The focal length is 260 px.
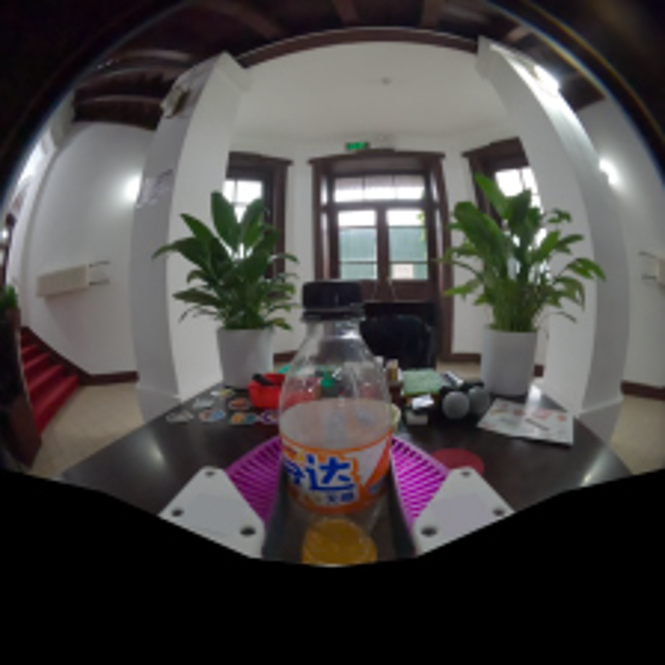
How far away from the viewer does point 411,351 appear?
0.999 meters

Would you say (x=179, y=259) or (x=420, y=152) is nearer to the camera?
(x=179, y=259)

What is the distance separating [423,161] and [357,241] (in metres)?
1.601

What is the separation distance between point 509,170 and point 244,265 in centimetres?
367.9

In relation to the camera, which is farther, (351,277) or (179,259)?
(351,277)

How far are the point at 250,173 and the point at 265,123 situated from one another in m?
0.909

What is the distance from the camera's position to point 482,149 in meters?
2.427

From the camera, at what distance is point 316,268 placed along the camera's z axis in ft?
11.367

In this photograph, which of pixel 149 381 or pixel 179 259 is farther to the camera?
pixel 149 381

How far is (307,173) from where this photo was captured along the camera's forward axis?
10.724 ft

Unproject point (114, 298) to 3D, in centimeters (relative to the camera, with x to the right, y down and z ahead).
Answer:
(-269.8, -40.1, 227.5)

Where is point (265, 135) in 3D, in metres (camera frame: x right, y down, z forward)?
(-0.965, -2.763, 2.768)

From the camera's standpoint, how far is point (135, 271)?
3.724 feet

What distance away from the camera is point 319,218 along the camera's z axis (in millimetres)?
3354

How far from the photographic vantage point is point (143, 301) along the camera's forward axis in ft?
3.747

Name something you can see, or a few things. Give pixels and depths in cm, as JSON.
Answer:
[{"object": "orange label", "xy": [333, 476], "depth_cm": 9.4}, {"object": "dark bench", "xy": [135, 452], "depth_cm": 29.9}, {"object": "leafy green potted plant", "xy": [233, 274], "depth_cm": 59.2}]

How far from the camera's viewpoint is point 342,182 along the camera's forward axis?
355.2cm

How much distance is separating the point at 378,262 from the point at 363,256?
0.772ft
